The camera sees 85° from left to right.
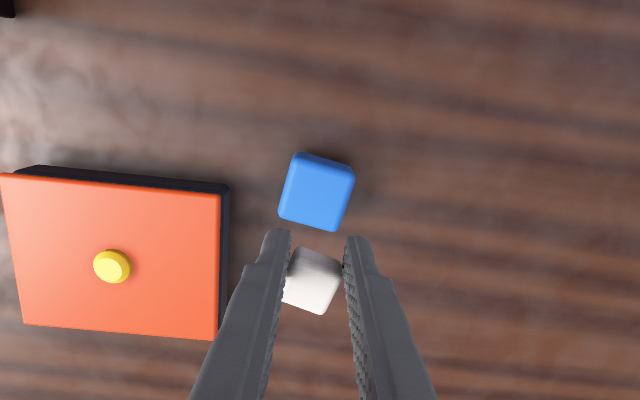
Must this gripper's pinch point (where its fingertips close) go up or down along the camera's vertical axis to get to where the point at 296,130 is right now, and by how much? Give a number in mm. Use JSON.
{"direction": "up", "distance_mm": 79}

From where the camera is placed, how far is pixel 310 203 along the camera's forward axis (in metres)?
0.259

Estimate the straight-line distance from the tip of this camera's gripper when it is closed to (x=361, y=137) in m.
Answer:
0.139

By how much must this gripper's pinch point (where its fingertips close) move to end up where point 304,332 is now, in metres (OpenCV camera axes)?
(-0.014, 0.105, 0.169)

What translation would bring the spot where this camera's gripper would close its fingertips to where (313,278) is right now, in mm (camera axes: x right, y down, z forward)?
(-1, 12, -13)

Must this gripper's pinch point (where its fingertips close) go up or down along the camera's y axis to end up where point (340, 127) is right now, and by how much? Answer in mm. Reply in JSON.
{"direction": "up", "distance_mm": 81}

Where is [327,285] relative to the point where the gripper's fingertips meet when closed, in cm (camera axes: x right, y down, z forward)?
(0.5, 1.5, -1.2)

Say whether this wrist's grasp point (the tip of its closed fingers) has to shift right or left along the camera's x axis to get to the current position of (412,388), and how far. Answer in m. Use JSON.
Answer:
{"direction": "right", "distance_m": 0.023}

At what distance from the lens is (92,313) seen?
0.930 feet

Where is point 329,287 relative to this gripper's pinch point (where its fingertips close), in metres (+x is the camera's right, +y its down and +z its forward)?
(0.006, 0.016, -0.012)

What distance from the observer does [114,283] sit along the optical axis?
27.5 centimetres

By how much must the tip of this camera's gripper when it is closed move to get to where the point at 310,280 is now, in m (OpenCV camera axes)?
(-0.003, 0.012, -0.013)

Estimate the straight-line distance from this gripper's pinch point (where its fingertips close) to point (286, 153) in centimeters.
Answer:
13.4

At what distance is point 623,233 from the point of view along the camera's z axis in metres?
0.305

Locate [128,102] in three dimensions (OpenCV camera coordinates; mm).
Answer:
(-149, -76, 271)

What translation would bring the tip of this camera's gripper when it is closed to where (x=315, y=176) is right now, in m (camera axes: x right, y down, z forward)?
(-0.002, -0.040, 0.087)

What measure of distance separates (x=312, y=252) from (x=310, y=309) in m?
0.026

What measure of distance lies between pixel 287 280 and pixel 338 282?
23 millimetres

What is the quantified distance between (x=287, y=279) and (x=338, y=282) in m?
0.023

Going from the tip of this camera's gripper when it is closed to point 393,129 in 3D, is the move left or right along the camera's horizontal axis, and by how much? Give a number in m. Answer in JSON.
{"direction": "right", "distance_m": 0.060}
